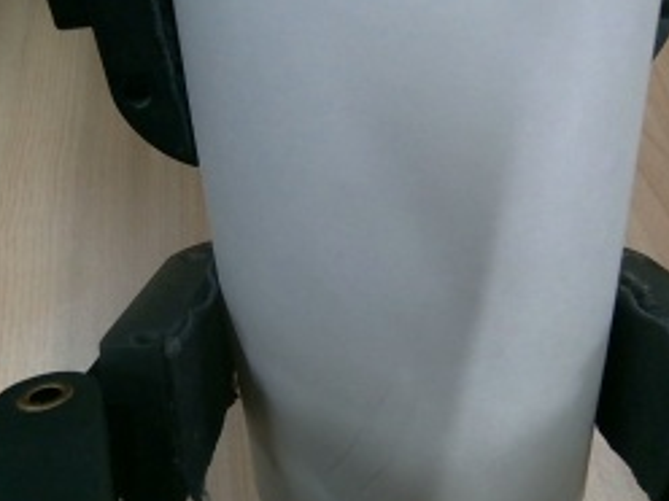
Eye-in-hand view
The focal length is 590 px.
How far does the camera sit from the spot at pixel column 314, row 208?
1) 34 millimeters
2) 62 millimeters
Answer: 2
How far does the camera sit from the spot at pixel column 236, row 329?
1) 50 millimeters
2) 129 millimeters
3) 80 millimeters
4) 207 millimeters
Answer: 3
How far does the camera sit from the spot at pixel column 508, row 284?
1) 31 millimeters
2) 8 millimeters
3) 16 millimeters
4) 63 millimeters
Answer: 4
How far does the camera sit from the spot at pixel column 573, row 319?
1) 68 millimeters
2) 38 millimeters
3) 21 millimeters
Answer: 1
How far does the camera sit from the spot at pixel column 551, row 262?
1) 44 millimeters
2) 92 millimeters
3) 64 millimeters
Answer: 3
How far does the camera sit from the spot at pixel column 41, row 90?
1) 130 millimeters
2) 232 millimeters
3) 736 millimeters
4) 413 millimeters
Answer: 2
